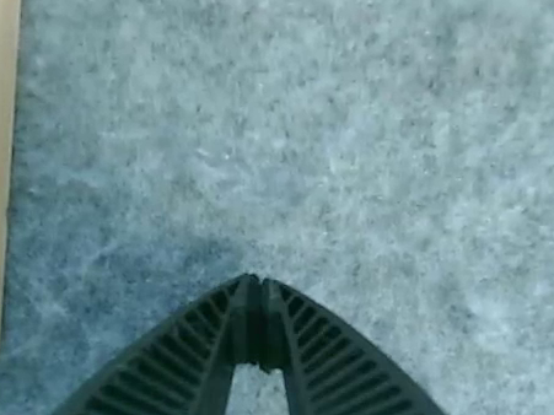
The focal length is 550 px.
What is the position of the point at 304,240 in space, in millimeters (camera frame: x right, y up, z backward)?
(7, -8, -144)

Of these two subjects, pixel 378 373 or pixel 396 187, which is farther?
pixel 396 187

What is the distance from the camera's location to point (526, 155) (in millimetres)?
146

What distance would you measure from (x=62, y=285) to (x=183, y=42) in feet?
0.239

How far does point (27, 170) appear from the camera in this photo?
0.150 meters

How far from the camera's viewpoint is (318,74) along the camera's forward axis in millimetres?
152

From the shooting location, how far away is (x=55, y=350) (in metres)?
0.142

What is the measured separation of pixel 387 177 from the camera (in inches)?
5.76

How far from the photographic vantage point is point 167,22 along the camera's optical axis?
156 mm

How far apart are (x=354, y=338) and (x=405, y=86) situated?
0.076 meters

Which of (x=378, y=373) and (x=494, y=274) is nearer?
(x=378, y=373)

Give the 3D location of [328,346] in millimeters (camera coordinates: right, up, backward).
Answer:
(10, -26, -103)

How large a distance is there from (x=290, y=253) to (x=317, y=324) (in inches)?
1.38

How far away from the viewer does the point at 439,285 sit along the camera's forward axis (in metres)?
0.141

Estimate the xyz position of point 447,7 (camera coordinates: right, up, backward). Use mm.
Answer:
(48, 56, -154)

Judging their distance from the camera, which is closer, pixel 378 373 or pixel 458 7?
pixel 378 373

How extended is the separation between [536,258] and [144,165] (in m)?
0.105

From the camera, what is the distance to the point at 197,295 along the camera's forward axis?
14.3 cm

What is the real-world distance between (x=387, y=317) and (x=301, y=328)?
3.6 centimetres

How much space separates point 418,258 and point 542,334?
0.035 m

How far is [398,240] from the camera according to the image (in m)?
0.143
